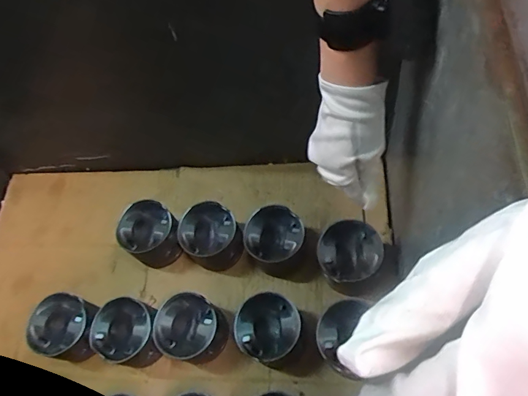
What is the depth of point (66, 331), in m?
0.607
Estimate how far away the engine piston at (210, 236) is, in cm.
67.4
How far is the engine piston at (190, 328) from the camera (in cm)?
61.8
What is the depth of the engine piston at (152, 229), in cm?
69.3
